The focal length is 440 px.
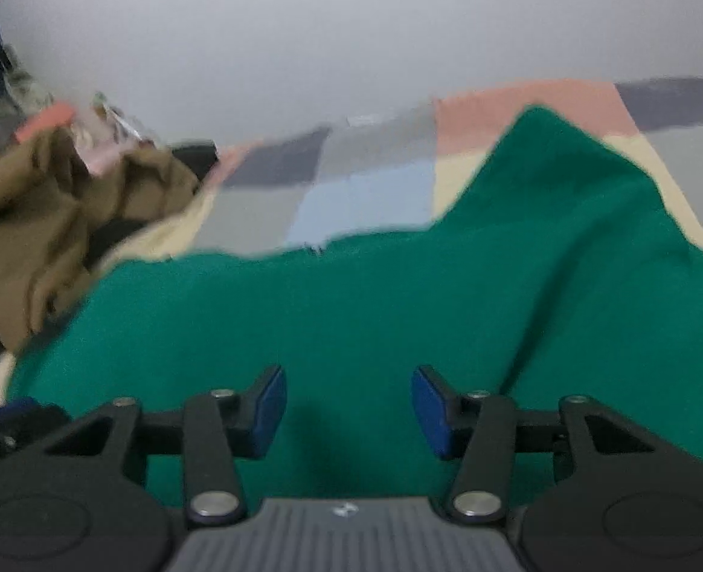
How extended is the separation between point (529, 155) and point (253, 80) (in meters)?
1.582

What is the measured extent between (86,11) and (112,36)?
7.45 inches

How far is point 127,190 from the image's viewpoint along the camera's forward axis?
60.9cm

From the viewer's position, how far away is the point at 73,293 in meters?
0.488

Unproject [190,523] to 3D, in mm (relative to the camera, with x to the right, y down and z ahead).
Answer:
(-23, 35, 56)

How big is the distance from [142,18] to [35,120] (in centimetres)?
66.4

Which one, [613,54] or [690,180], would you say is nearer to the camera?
[690,180]

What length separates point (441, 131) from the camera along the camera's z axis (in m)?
0.511

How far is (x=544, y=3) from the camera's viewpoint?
115.4 centimetres

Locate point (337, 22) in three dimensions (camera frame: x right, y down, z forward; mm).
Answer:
(-47, -914, 1357)

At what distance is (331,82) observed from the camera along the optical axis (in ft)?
4.987

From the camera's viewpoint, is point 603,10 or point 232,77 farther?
point 232,77

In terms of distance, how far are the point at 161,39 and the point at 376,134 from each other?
1.445m

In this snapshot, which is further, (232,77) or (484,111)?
(232,77)

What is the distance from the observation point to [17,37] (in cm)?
150.1

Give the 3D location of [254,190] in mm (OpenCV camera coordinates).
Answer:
(-129, -127, 577)

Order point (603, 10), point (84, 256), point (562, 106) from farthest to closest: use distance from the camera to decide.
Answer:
1. point (603, 10)
2. point (84, 256)
3. point (562, 106)

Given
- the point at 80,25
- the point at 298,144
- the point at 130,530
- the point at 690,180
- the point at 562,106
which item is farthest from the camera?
the point at 80,25

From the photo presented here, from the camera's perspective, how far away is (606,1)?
1080 mm

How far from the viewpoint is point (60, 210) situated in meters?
0.525

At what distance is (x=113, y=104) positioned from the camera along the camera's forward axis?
170.6 cm

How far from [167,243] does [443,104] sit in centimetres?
41.0

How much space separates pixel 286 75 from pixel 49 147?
1193mm
